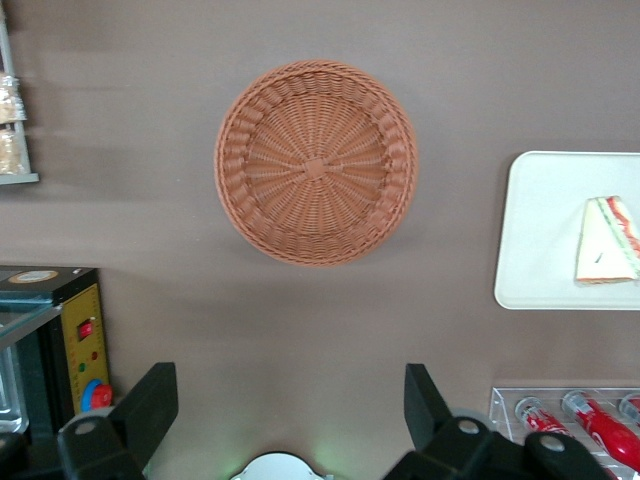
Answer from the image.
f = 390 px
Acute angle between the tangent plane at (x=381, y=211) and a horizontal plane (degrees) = 51°
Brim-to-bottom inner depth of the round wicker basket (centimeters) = 4 cm
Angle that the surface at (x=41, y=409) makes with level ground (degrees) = 11°
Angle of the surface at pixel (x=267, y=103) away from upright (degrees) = 39°
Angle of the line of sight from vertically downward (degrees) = 13°
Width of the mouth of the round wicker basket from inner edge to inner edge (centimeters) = 28 cm
